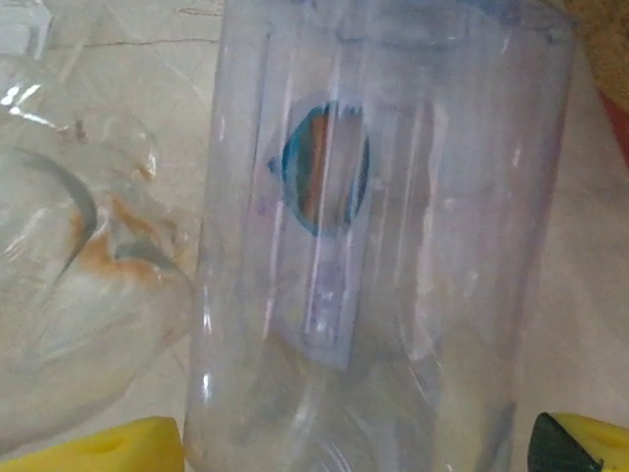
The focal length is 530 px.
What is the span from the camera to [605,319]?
0.109m

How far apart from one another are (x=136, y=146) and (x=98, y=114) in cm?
1.2

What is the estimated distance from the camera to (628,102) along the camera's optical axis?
8.3 centimetres

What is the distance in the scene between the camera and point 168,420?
0.294ft

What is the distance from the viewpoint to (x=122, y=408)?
0.438ft

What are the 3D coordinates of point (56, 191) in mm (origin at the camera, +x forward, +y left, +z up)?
(85, 40, 7)

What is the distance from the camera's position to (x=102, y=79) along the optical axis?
0.127 meters

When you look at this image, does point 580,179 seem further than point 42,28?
No

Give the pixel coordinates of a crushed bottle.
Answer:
(46, 256)

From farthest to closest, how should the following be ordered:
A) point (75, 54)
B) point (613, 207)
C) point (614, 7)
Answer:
point (75, 54), point (613, 207), point (614, 7)

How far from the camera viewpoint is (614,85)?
85 millimetres

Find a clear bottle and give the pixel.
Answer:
(381, 256)

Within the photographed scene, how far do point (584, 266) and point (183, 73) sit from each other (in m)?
0.099

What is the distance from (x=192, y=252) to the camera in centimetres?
12.5

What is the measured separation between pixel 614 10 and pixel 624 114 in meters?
0.020

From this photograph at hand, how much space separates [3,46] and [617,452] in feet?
0.499

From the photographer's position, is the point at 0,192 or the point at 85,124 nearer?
the point at 0,192

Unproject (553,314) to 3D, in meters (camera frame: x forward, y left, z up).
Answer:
(0.111, -0.052, -0.017)

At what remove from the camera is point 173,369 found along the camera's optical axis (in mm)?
130
